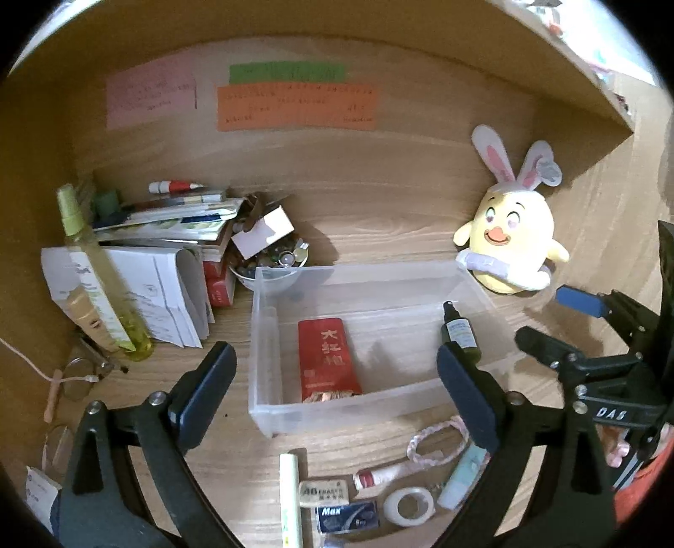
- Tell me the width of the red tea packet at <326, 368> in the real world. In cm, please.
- My estimate is 5.5 centimeters.
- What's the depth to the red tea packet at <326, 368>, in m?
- Approximately 0.246 meters.
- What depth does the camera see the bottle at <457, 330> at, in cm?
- Around 26.9 centimeters.
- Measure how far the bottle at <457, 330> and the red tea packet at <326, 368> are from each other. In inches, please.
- I'd say 6.0 inches.
